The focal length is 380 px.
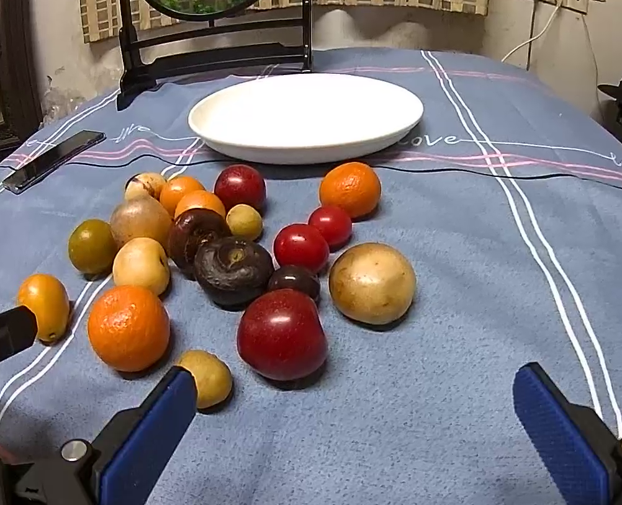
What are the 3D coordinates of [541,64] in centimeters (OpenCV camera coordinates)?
(77.5, -66.5, 102.7)

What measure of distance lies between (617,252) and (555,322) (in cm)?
10.8

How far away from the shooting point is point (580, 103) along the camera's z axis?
3.514 ft

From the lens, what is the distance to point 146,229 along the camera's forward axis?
23.3 centimetres

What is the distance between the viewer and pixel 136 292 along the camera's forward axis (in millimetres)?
181

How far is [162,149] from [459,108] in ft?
1.187

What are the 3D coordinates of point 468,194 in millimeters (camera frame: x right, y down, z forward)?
(126, -47, 286)

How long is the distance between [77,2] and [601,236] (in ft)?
5.876

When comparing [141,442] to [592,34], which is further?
[592,34]

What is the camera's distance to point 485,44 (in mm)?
1048

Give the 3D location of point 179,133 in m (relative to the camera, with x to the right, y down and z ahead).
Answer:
(-0.168, -0.148, 0.445)

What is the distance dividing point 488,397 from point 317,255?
122mm

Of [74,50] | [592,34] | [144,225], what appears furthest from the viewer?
[74,50]

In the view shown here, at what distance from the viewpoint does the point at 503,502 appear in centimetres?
11.4

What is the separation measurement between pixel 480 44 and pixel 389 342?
1251 mm

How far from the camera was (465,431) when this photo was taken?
144mm

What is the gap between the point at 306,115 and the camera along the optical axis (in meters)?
0.440

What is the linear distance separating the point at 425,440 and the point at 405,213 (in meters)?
0.171

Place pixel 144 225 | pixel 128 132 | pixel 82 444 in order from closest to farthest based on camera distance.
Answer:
pixel 82 444, pixel 144 225, pixel 128 132

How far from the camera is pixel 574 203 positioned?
265 millimetres

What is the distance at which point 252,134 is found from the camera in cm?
40.5

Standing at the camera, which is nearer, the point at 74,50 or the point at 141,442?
the point at 141,442

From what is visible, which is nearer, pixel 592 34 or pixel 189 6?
pixel 189 6
